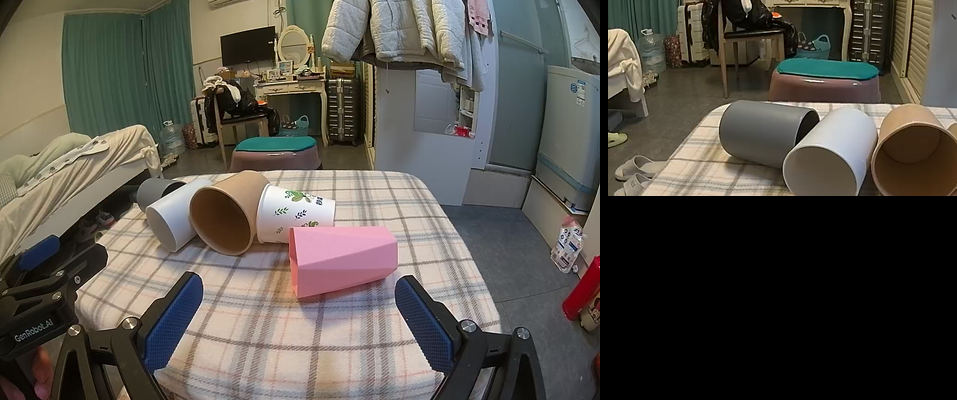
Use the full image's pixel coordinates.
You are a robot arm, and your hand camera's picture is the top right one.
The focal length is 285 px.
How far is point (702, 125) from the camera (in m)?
0.411
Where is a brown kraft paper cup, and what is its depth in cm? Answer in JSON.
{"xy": [916, 161], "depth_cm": 31.5}
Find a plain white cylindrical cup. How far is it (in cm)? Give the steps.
Position in the image: (831, 166)
Opposite edges: (807, 133), (862, 185)
Size in the image = √((862 − 807)² + (185 − 133)²) = 76 px
True size ≈ 6.6 cm
Distance = focal length × true size / size in the image = 285 × 6.6 / 76 = 24.8 cm
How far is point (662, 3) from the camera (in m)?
2.749
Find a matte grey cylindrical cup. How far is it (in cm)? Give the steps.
Position in the image: (762, 138)
Opposite edges: (762, 164), (772, 102)
Size in the image = √((772 − 762)² + (164 − 102)²) = 63 px
True size ≈ 6.9 cm
Distance = focal length × true size / size in the image = 285 × 6.9 / 63 = 31.2 cm
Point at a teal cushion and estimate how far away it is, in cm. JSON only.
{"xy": [827, 68], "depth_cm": 85.2}
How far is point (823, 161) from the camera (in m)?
0.234
